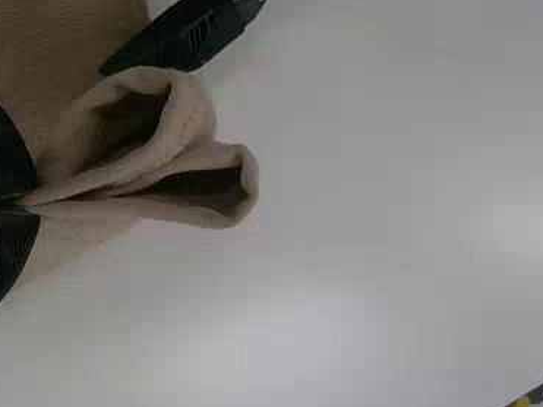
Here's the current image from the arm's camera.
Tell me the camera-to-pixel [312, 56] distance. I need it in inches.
16.8 inches.

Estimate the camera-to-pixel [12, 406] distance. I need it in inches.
13.8 inches.

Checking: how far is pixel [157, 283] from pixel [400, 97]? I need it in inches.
9.9 inches.

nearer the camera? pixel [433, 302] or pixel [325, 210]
Pixel [325, 210].

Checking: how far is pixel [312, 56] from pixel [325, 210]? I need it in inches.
4.8 inches.

